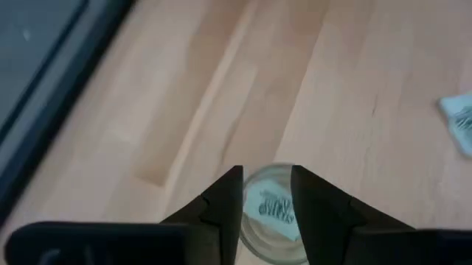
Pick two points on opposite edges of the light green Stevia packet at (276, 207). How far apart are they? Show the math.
Actual span ≈ 3.0 cm
Endpoints: (266, 225), (286, 190)
Apparent span = √((286 − 266)² + (225 − 190)²) = 40 px
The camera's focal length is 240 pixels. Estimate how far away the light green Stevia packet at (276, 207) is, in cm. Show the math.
Depth = focal length × actual span ÷ apparent span = 240 × 3.0 ÷ 40 = 18.0 cm
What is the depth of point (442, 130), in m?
0.217
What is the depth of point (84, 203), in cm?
23.7
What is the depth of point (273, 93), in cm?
24.8
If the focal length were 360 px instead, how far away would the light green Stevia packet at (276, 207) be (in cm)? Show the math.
Depth = focal length × actual span ÷ apparent span = 360 × 3.0 ÷ 40 = 27.0 cm
